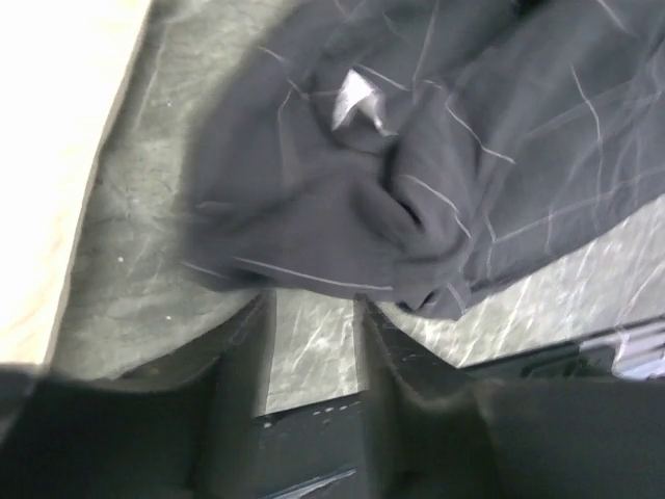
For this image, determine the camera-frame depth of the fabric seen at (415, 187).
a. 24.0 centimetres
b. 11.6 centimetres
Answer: a
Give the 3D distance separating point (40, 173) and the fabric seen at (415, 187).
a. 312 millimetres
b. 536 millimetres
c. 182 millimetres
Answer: c
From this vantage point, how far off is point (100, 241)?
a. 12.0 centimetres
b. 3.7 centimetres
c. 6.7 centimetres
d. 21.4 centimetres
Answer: d
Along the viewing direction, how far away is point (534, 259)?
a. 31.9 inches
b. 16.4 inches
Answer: b
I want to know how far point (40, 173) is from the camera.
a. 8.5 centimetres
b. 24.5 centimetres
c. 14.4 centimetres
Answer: c
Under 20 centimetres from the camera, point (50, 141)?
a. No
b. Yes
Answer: b
